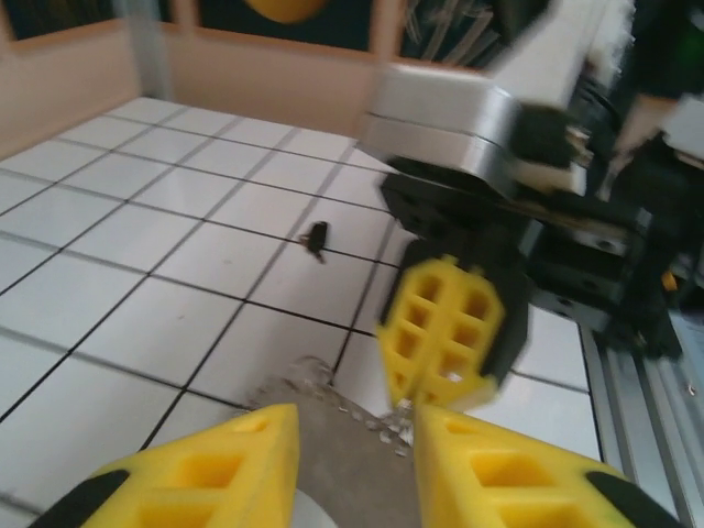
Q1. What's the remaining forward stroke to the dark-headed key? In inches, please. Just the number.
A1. 14.1

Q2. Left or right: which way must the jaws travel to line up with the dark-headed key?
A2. left

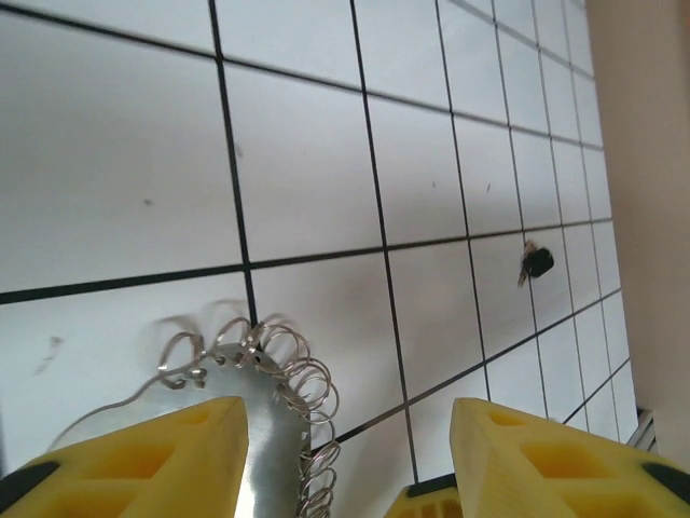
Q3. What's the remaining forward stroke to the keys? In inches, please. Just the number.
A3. 11.5

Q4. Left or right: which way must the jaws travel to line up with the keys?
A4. right

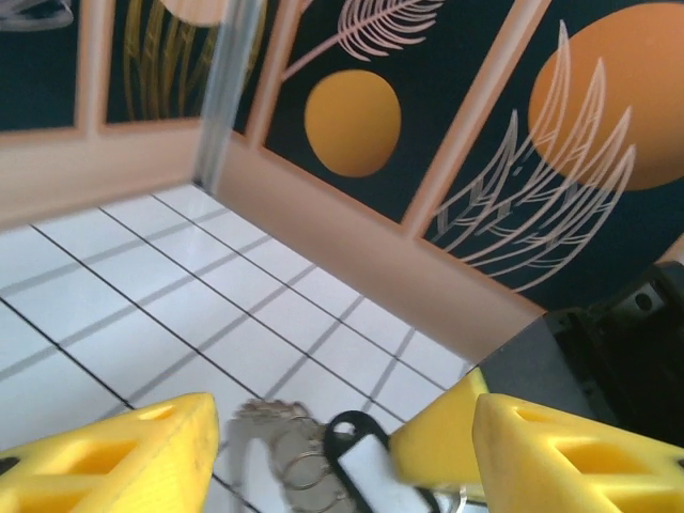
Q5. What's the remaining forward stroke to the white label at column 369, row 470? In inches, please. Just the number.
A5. 0.9

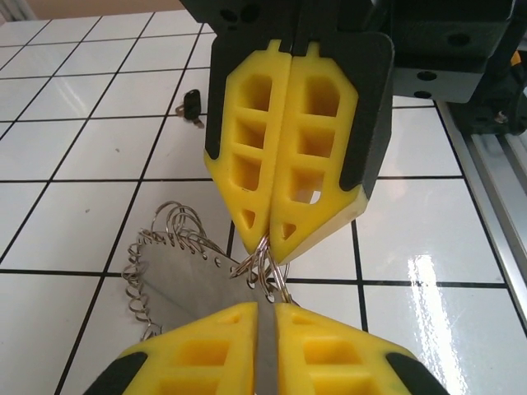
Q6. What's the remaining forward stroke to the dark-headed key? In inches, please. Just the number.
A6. 12.3

